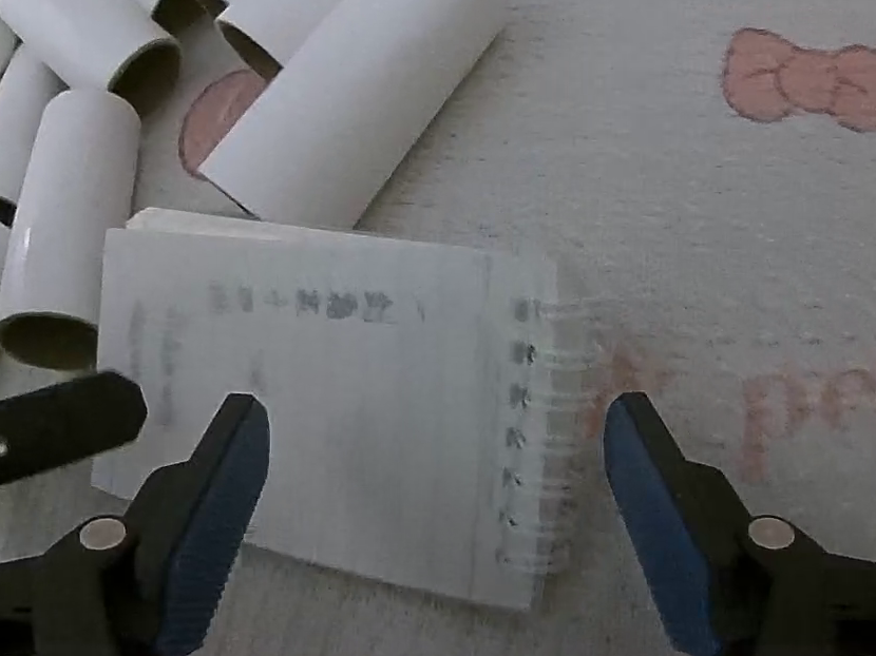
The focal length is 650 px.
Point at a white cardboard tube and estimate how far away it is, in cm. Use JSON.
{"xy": [324, 137], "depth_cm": 16.7}
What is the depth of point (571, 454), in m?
0.119
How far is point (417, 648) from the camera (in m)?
0.116
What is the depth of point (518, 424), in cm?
12.0
